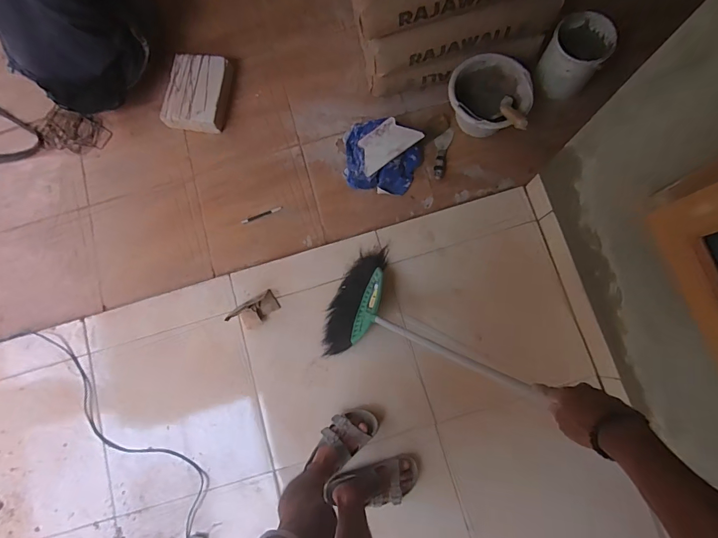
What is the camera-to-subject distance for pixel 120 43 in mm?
1184

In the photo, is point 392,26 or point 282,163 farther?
point 282,163

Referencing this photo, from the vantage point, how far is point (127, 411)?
3.800ft

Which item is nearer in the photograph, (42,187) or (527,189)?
(527,189)

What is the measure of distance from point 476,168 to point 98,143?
4.262ft

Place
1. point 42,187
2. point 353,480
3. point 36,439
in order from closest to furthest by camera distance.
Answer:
1. point 353,480
2. point 36,439
3. point 42,187

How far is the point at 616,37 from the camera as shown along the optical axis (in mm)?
1101

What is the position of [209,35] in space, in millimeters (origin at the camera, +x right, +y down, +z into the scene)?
(-506, -791, 1312)

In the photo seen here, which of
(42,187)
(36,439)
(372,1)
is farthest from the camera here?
(42,187)

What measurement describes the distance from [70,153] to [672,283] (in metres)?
1.759

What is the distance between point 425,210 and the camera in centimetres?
126.5

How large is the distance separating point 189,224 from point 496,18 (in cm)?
110.9

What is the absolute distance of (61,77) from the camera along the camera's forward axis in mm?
1139

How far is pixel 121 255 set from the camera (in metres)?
1.293

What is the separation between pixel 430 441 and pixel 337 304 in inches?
18.89

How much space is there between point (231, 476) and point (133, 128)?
1181mm

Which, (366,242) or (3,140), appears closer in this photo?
(366,242)

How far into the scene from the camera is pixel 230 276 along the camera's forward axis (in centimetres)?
124.2

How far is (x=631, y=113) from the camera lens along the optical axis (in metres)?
0.725

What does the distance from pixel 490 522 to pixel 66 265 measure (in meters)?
1.527

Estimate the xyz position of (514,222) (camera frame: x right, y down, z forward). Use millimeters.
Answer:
(471, -140, 1168)

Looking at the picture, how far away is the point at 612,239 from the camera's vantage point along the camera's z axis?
2.900 feet

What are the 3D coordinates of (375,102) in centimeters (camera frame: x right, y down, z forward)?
(5.5, -56.4, 131.1)
